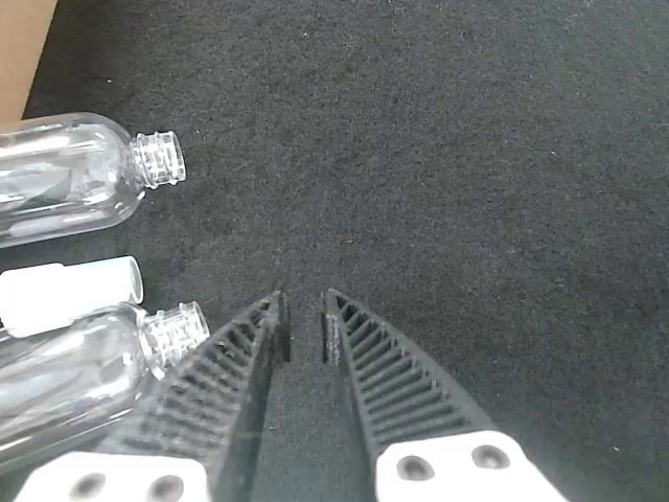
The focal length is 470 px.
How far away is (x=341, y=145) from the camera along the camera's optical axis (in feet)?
0.677

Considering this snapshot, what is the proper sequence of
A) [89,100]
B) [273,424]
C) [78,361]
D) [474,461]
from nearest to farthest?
[474,461], [78,361], [273,424], [89,100]

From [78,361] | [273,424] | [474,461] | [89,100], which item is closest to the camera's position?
[474,461]

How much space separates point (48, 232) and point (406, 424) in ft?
0.468

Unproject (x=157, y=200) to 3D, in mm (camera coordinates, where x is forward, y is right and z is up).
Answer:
(193, -69, 18)

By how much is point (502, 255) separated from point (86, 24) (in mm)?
217

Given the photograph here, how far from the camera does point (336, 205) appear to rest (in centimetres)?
19.6

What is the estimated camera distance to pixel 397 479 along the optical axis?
0.075 m

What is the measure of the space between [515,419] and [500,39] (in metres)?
0.176

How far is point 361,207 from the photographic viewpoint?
0.196 m

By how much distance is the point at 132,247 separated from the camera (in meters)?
0.185

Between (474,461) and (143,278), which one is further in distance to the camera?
(143,278)

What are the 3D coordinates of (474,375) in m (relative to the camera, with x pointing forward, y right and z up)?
(0.173, 0.053, -0.047)

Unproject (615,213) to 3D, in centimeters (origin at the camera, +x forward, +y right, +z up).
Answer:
(20.0, 12.1, 1.3)

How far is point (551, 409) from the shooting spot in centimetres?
17.0

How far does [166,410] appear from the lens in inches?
3.57

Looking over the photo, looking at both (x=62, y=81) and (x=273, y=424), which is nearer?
(x=273, y=424)

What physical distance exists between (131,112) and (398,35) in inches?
5.13

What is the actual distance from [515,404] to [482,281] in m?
0.046

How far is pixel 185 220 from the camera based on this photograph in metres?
0.190

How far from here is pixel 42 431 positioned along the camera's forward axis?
0.447ft

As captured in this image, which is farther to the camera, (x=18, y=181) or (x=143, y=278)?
(x=143, y=278)

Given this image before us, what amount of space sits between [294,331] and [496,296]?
0.259ft
